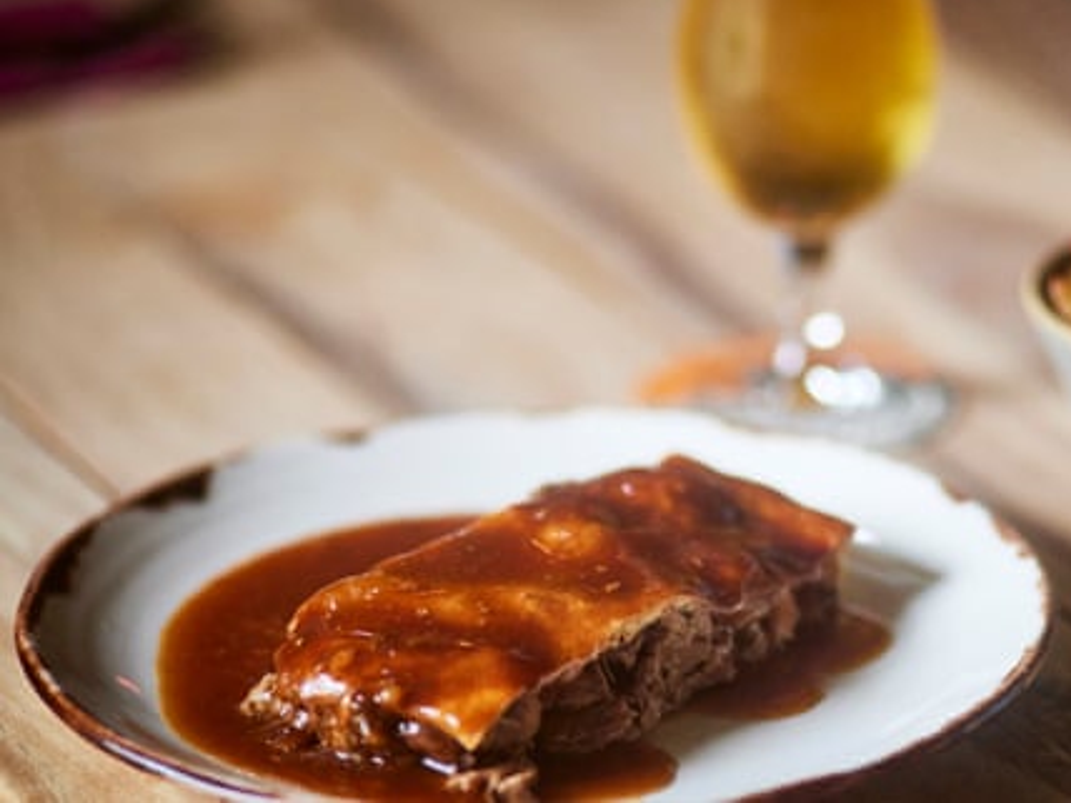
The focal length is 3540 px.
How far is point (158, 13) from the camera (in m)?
1.33
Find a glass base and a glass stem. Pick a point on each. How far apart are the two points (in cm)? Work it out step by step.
Glass base: pixel (814, 404), depth ~ 99.7 cm
Glass stem: pixel (799, 311), depth ~ 101.9 cm
Gap in the image plane ~ 2.7 cm
Depth gap = 101.9 - 99.7 = 2.2 cm
Straight-line distance = sqrt(gap in the image plane**2 + depth gap**2) = sqrt(2.7**2 + 2.2**2) = 3.5 cm
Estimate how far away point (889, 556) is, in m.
0.85
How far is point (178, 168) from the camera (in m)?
1.21
